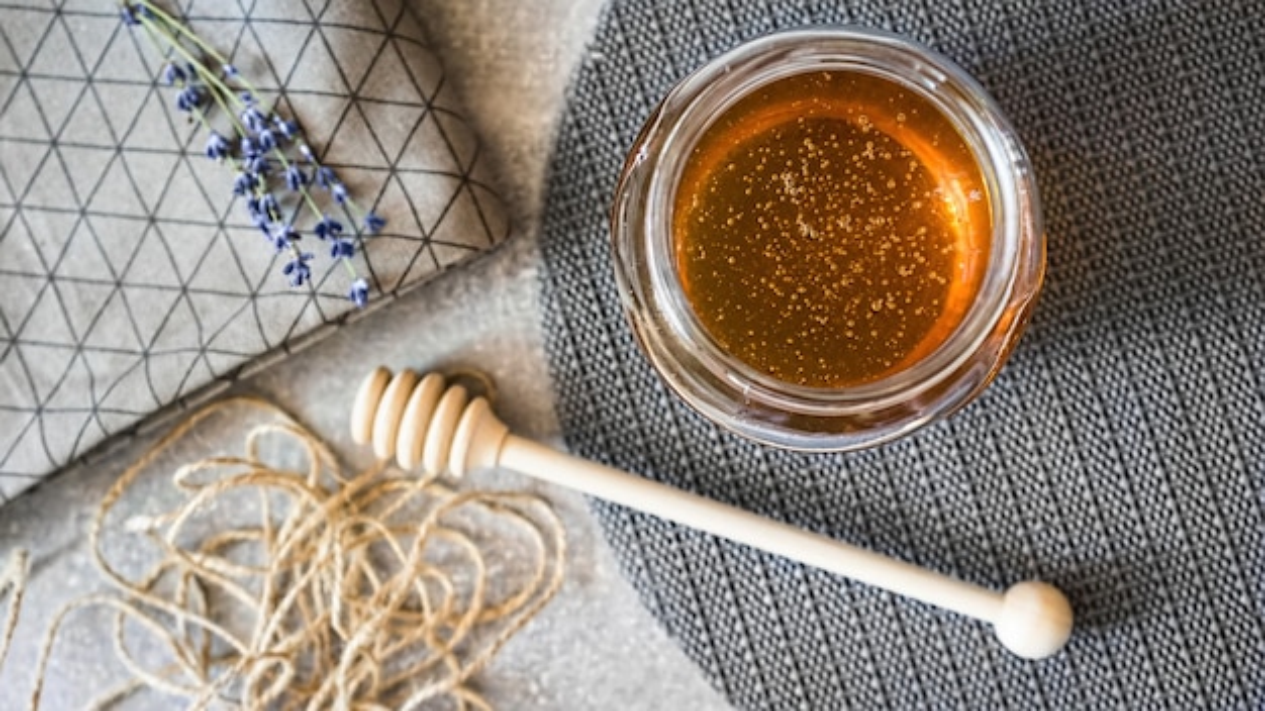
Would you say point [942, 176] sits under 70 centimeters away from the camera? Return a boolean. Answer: True
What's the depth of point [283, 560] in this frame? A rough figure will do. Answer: 45 centimeters
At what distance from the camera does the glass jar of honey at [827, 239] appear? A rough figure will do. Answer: 38 centimeters
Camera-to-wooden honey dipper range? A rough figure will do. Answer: 43 centimeters
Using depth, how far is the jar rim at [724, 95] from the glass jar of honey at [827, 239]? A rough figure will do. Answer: 3 centimeters
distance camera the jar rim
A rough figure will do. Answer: 39 centimeters
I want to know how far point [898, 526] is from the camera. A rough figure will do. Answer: 43 centimeters
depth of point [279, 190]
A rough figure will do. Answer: 42 centimeters
